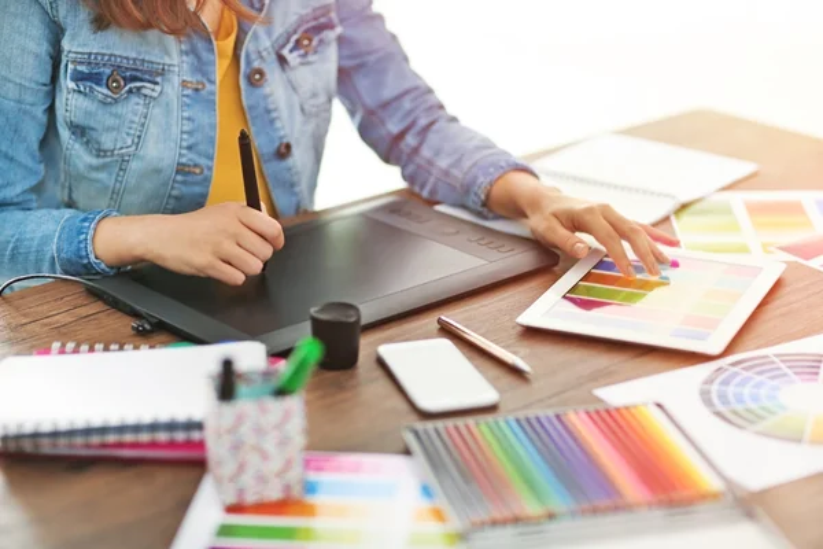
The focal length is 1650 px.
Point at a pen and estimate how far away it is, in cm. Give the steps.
Location: (250, 174)
Opposite edges: (242, 129), (265, 269)
Size in pixels = √((265 - 242)² + (269 - 129)²) = 142 px
True size ≈ 11.2 cm
Depth = focal length × true size / size in pixels = 1650 × 11.2 / 142 = 130.1 cm
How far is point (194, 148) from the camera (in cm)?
149.5
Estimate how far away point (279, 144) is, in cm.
156.5
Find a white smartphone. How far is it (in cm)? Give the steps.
Location: (436, 376)
Opposite edges: (377, 349), (497, 402)
Size in pixels = √((497 - 377)² + (402 - 349)²) = 131 px
True size ≈ 9.2 cm
Depth = focal length × true size / size in pixels = 1650 × 9.2 / 131 = 115.9 cm
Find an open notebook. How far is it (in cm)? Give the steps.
Location: (627, 179)
Opposite edges: (435, 206), (756, 165)
Size in pixels = √((756 - 435)² + (206 - 165)²) = 324 px
True size ≈ 31.0 cm
Depth = focal length × true size / size in pixels = 1650 × 31.0 / 324 = 157.9 cm
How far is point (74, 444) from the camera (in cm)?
108.5
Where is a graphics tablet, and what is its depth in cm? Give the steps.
Location: (334, 268)
Opposite edges: (107, 301), (556, 255)
Size in pixels = √((556 - 107)² + (301 - 255)²) = 451 px
True size ≈ 35.9 cm
Depth = focal length × true size / size in pixels = 1650 × 35.9 / 451 = 131.3 cm
